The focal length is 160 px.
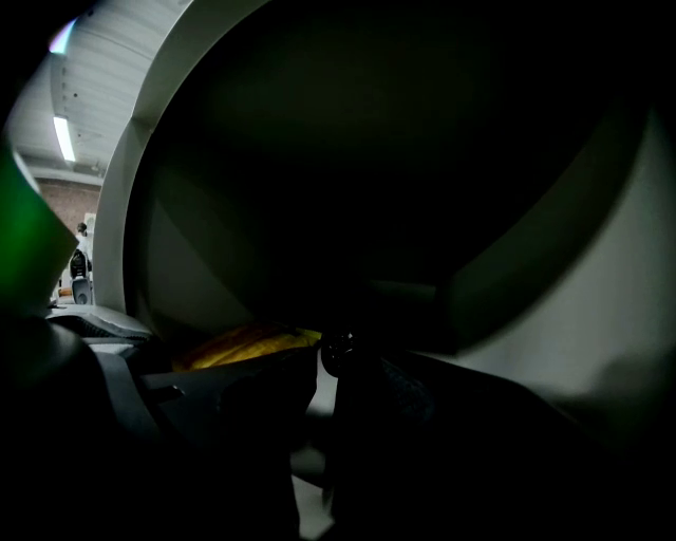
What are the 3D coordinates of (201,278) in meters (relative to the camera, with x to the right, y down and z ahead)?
(-0.156, 0.010, 0.147)

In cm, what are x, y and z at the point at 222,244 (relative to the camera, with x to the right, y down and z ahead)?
(-14.0, -3.0, 16.5)

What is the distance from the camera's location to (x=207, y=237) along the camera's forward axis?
0.146 m

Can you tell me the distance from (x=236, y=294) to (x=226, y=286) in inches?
0.76

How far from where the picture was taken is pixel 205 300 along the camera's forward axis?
15.6 centimetres

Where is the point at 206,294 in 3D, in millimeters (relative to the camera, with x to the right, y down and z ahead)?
(-158, 30, 156)

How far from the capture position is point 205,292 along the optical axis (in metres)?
0.155

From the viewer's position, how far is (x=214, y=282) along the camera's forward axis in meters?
0.165

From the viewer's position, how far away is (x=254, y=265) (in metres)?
0.218

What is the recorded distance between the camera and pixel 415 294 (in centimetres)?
35.9

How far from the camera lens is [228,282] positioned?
7.20 inches

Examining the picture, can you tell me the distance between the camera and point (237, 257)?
0.189 metres

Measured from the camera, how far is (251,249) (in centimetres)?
20.9
